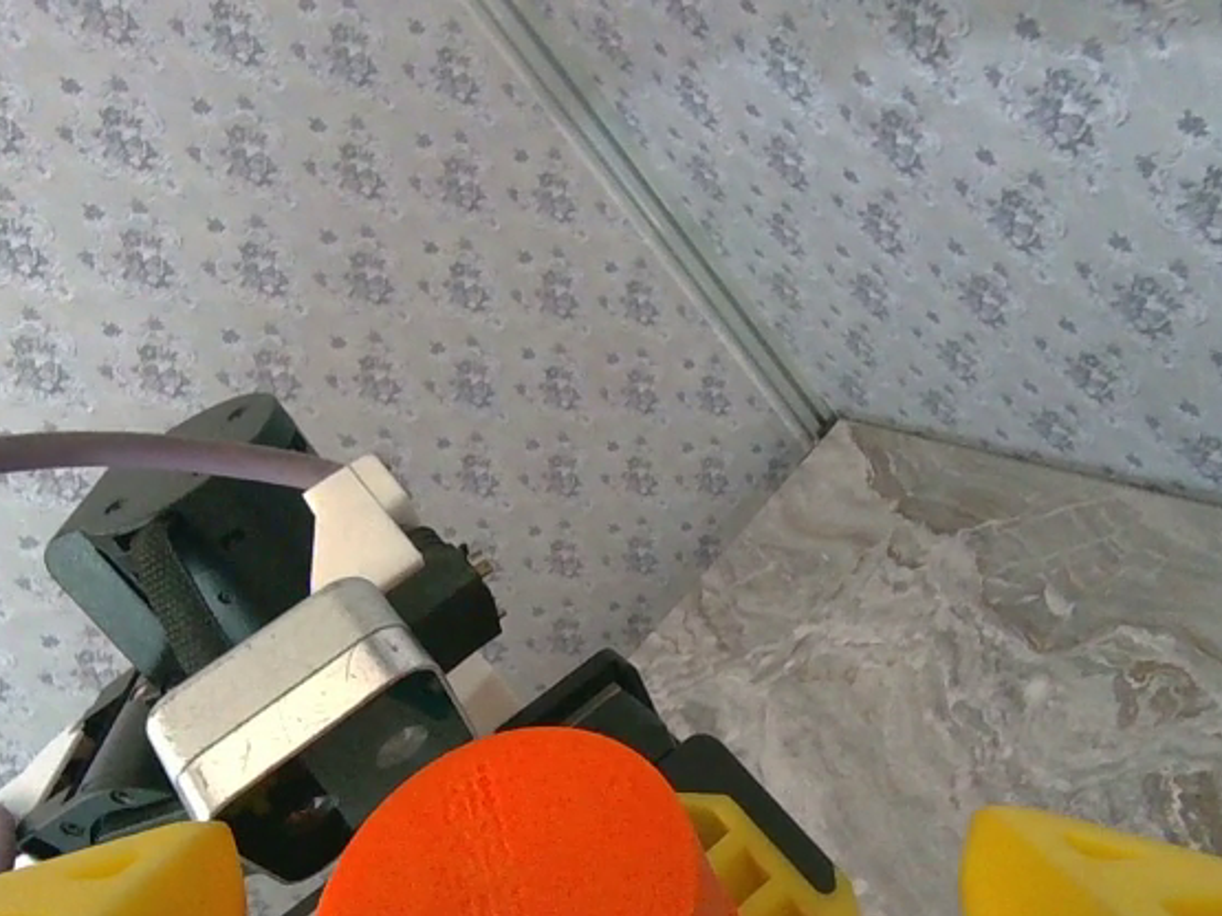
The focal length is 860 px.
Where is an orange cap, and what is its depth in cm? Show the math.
Position in the image: (527, 903)
Endpoints: (326, 892), (723, 892)
Size in the image = 723 - 326 = 397 px
True size ≈ 5.0 cm
Distance from the camera = focal length · true size / size in the image = 860 · 5.0 / 397 = 10.8 cm
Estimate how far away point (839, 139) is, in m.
0.567
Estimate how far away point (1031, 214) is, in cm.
49.5
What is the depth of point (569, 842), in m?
0.106
